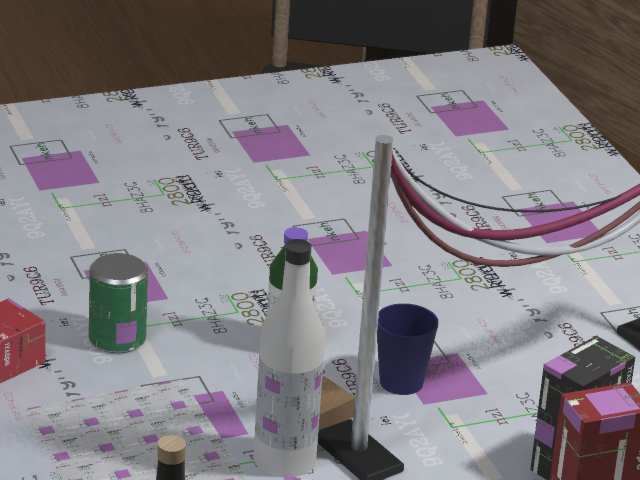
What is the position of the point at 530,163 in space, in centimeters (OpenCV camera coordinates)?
(31.1, -11.3, 373.5)

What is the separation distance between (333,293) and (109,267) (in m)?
0.34

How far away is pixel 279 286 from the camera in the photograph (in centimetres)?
319.7

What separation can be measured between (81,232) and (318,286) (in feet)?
1.13

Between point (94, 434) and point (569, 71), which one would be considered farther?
point (569, 71)

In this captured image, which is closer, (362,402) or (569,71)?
(362,402)

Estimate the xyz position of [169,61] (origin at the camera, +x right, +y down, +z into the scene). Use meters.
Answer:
(-0.355, -0.421, 5.958)

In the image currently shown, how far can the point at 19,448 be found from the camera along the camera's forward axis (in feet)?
9.99

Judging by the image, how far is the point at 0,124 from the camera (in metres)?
3.74

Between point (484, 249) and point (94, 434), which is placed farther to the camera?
point (484, 249)

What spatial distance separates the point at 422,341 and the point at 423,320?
0.06m

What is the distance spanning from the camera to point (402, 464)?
9.977 ft

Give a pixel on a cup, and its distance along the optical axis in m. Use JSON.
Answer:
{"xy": [405, 346], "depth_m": 3.142}

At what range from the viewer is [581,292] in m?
3.43

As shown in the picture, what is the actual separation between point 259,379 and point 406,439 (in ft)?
0.76

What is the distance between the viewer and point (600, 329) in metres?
3.35

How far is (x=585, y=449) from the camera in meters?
2.90

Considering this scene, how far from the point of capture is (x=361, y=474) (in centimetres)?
302.1
